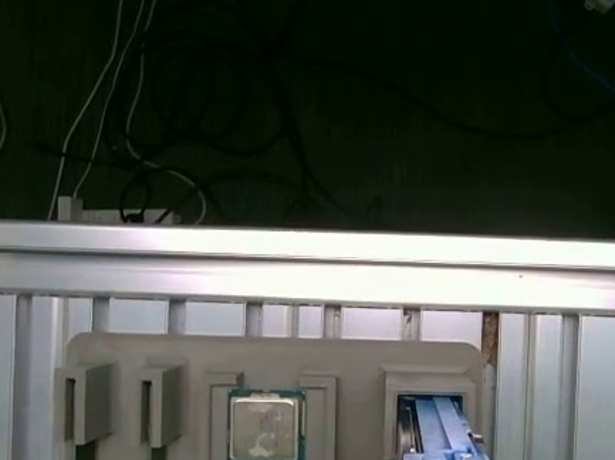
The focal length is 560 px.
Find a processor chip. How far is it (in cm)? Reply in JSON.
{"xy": [266, 418], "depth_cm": 26.4}
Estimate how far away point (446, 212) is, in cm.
110.8
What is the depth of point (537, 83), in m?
1.100
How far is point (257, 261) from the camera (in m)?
0.285
